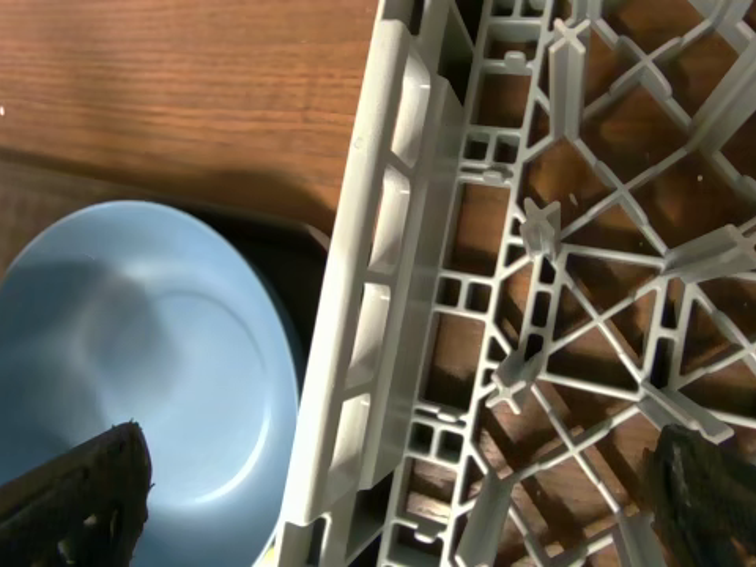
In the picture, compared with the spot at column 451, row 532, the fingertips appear higher.
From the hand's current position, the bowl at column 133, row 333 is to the left.
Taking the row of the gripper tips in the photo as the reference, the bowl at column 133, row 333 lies above it.
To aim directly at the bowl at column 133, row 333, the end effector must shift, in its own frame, down.
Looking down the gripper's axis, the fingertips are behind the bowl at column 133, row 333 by 18.8 centimeters.
